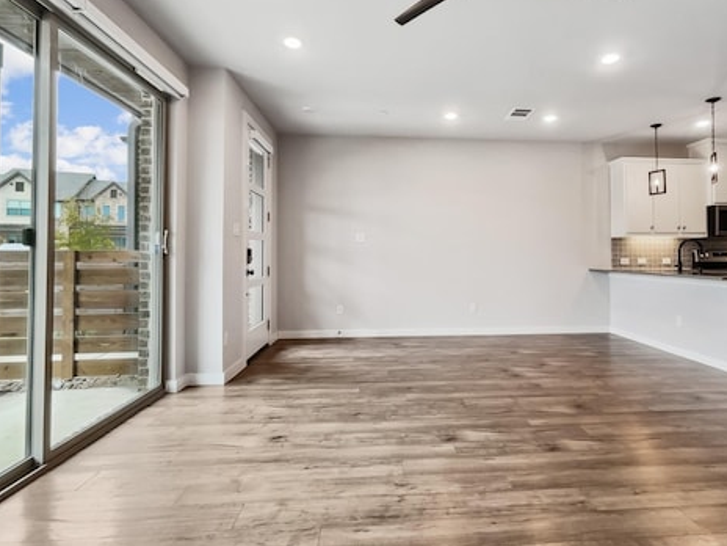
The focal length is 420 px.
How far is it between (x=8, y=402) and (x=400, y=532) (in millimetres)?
1965

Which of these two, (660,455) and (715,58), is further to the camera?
(715,58)

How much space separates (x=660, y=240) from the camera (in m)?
5.41

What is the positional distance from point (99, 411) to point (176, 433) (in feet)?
1.84

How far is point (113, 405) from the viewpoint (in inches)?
121

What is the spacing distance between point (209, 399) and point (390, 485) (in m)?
1.87

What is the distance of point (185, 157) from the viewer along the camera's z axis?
3610mm

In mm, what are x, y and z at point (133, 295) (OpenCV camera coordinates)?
(-1652, 147, 3304)

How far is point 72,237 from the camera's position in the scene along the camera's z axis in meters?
2.62

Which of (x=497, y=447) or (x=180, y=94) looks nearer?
(x=497, y=447)

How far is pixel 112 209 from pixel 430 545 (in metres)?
2.78

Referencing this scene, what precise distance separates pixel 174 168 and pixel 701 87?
4.72m

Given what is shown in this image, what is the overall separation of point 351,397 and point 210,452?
43.5 inches

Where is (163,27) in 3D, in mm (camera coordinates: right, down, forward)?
(-1371, -1721, 2961)

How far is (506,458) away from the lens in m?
2.24

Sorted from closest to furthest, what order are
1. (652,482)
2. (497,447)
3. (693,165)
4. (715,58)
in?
(652,482) → (497,447) → (715,58) → (693,165)

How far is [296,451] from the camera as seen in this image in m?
2.48

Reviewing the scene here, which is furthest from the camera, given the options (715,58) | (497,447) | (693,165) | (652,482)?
(693,165)

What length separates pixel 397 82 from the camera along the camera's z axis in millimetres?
3681

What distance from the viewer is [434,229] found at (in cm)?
559

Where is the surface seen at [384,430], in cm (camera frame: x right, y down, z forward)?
(15, 97, 268)

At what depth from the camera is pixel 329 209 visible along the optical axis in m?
5.61

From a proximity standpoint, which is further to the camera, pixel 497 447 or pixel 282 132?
pixel 282 132
